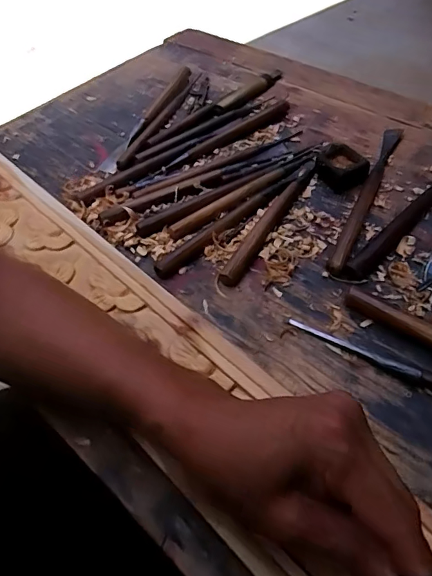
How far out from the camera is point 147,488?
0.35 metres

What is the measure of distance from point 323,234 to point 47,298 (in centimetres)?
28.2

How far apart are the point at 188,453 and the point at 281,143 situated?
422mm

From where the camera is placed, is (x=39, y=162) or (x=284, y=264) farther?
(x=39, y=162)

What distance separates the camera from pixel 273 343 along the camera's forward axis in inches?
15.98

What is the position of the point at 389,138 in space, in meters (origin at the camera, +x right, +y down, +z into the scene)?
(0.225, -0.193, 0.560)

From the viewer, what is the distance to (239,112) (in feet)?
2.03

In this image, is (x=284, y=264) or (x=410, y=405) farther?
(x=284, y=264)

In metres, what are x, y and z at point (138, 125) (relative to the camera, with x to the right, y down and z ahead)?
(-0.110, -0.228, 0.619)

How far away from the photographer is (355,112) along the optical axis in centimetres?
60.1

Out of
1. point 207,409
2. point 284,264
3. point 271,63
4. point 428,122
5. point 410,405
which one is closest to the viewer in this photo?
point 207,409

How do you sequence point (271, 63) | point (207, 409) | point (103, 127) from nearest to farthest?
point (207, 409) < point (103, 127) < point (271, 63)

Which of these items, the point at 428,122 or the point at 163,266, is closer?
the point at 163,266

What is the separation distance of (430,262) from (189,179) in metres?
0.28

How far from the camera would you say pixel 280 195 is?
0.51 m

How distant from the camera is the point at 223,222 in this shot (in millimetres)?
488

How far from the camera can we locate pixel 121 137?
2.023ft

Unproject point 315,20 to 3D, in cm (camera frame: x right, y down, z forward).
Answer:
(45.7, -123.4, 192.8)

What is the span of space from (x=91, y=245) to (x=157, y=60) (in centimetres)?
46.0

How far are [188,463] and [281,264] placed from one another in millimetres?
225

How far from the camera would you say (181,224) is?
48.6 centimetres

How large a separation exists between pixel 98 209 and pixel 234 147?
19.6 cm

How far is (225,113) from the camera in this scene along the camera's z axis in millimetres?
623
